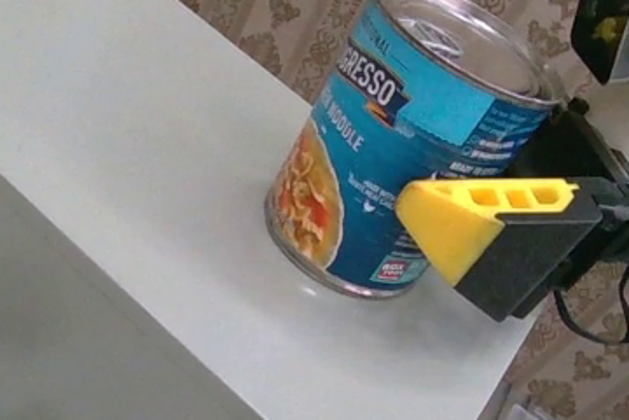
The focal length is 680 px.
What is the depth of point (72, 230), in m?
0.27
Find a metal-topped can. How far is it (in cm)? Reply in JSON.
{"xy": [437, 91], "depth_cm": 24.0}
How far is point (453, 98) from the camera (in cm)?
24.0
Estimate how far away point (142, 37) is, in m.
0.39
